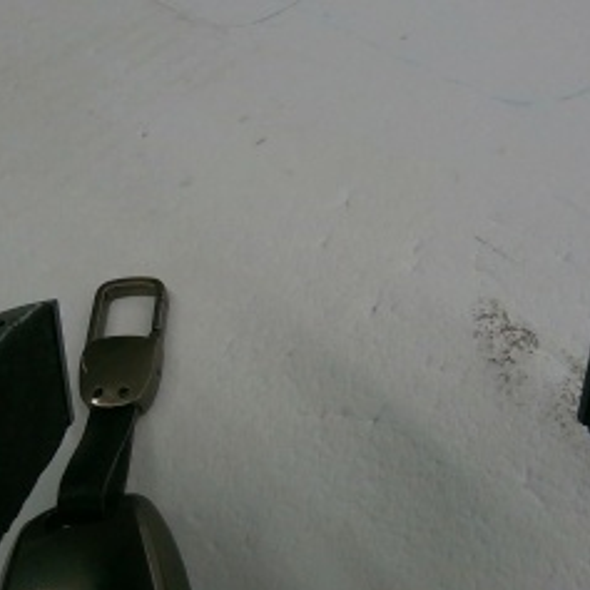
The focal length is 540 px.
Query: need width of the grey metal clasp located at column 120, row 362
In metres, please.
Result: 0.021 metres
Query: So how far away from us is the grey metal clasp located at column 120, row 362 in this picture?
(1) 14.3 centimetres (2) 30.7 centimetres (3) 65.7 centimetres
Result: 1
